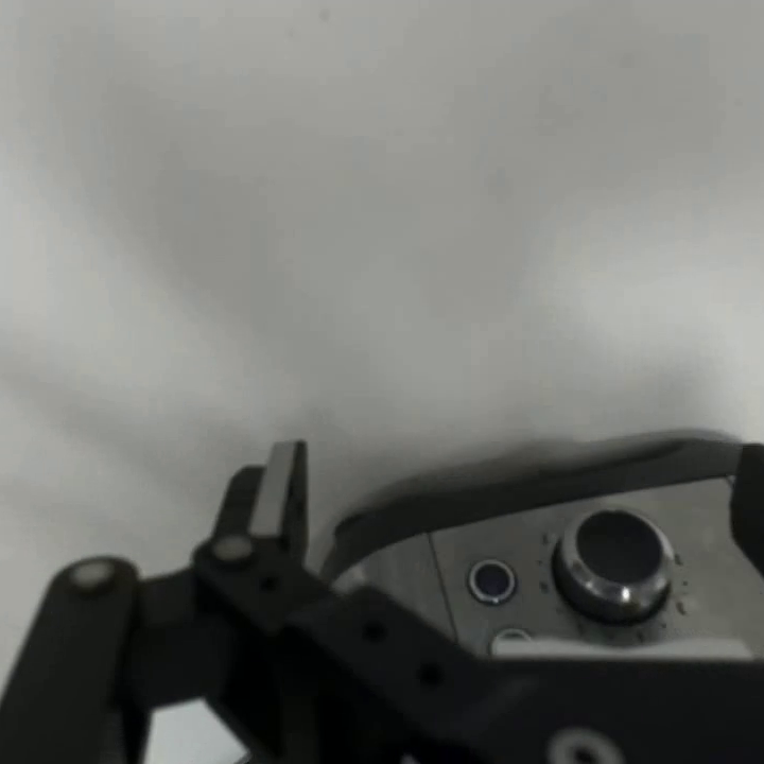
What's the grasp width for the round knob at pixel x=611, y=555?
2.1 cm.

